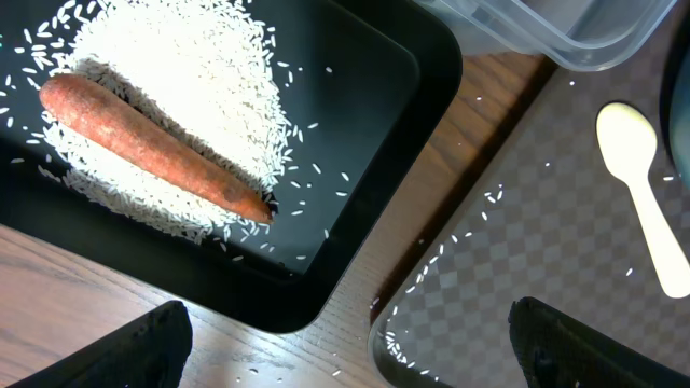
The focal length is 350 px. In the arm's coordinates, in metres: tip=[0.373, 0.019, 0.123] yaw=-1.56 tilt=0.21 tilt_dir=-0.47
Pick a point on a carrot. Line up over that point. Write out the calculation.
Carrot: at (82, 104)
Spot straight below the gripper: (325, 194)
Gap right in the image ≈ -0.118 m
Gap up in the image ≈ 0.054 m
Image right, in the arm's axes = (cos(yaw), sin(yaw)) = (cos(-1.56), sin(-1.56)) = (0.011, -1.000)
Image up, in the arm's axes = (-sin(yaw), cos(yaw)) = (1.000, 0.011)
Move = gap right · image right + gap up · image up = -0.118 · (0.011, -1.000) + 0.054 · (1.000, 0.011) = (0.053, 0.119) m
Target = tip + move = (0.373, 0.019) + (0.053, 0.119) = (0.426, 0.138) m
Distance to move = √(0.053² + 0.119²) = 0.130 m
Lined up to begin with (within 0.02 m)? 0.130 ≥ 0.02, so no
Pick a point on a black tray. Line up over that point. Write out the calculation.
Black tray: at (377, 102)
Spot straight below the gripper: (325, 194)
Gap right in the image ≈ 0.031 m
Gap up in the image ≈ 0.056 m
Image right, in the arm's axes = (cos(yaw), sin(yaw)) = (cos(-1.56), sin(-1.56)) = (0.011, -1.000)
Image up, in the arm's axes = (-sin(yaw), cos(yaw)) = (1.000, 0.011)
Move = gap right · image right + gap up · image up = 0.031 · (0.011, -1.000) + 0.056 · (1.000, 0.011) = (0.056, -0.030) m
Target = tip + move = (0.373, 0.019) + (0.056, -0.030) = (0.429, -0.011) m
Distance to move = √(0.056² + (-0.030)²) = 0.064 m
Lined up to begin with (within 0.02 m)? 0.064 ≥ 0.02, so no
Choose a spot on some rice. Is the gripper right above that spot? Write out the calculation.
Rice: at (214, 106)
Spot straight below the gripper: (325, 194)
Gap right in the image ≈ -0.062 m
Gap up in the image ≈ 0.054 m
Image right, in the arm's axes = (cos(yaw), sin(yaw)) = (cos(-1.56), sin(-1.56)) = (0.011, -1.000)
Image up, in the arm's axes = (-sin(yaw), cos(yaw)) = (1.000, 0.011)
Move = gap right · image right + gap up · image up = -0.062 · (0.011, -1.000) + 0.054 · (1.000, 0.011) = (0.053, 0.063) m
Target = tip + move = (0.373, 0.019) + (0.053, 0.063) = (0.426, 0.082) m
Distance to move = √(0.053² + 0.063²) = 0.082 m
Lined up (within 0.02 m)? 0.082 ≥ 0.02, so no
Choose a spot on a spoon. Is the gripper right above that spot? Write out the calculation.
Spoon: at (626, 135)
Spot straight below the gripper: (325, 194)
Gap right in the image ≈ 0.191 m
Gap up in the image ≈ 0.037 m
Image right, in the arm's axes = (cos(yaw), sin(yaw)) = (cos(-1.56), sin(-1.56)) = (0.011, -1.000)
Image up, in the arm's axes = (-sin(yaw), cos(yaw)) = (1.000, 0.011)
Move = gap right · image right + gap up · image up = 0.191 · (0.011, -1.000) + 0.037 · (1.000, 0.011) = (0.039, -0.191) m
Target = tip + move = (0.373, 0.019) + (0.039, -0.191) = (0.412, -0.172) m
Distance to move = √(0.039² + (-0.191)²) = 0.195 m
Lined up (within 0.02 m)? 0.195 ≥ 0.02, so no
